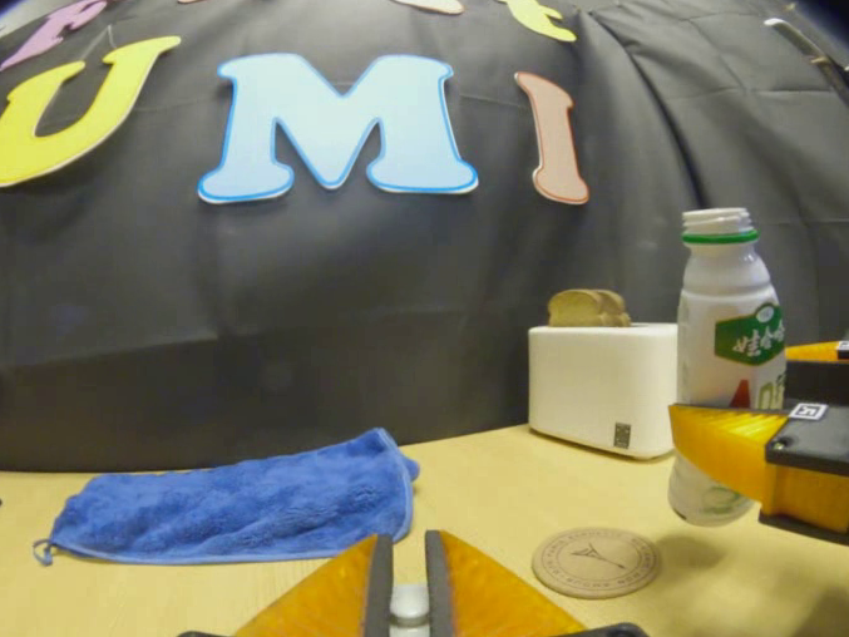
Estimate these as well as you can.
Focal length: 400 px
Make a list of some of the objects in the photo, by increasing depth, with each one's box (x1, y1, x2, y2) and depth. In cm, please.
- round wooden coaster: [533, 528, 658, 599]; 21.5 cm
- blue towel: [35, 428, 419, 566]; 31.9 cm
- white toaster: [528, 324, 677, 459]; 40.6 cm
- blue letter M: [198, 54, 478, 203]; 48.2 cm

